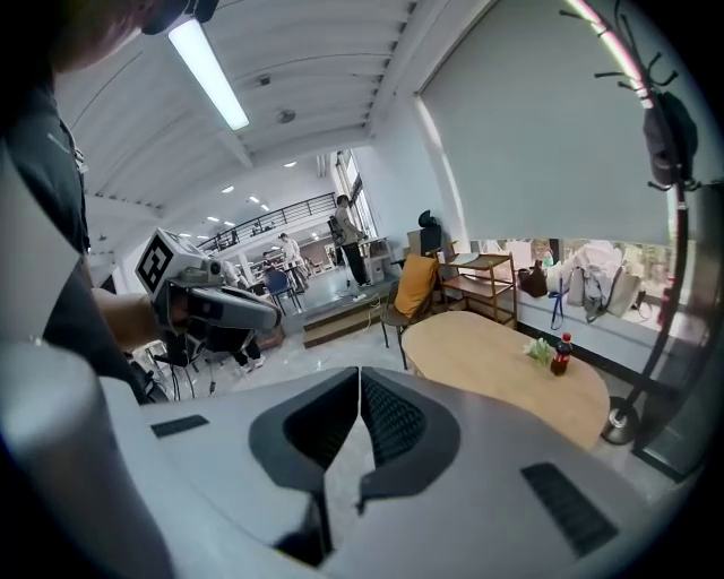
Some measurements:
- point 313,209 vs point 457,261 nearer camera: point 457,261
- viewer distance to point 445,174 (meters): 1.54
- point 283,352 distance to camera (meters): 2.10
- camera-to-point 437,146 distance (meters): 1.47
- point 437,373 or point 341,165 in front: point 437,373
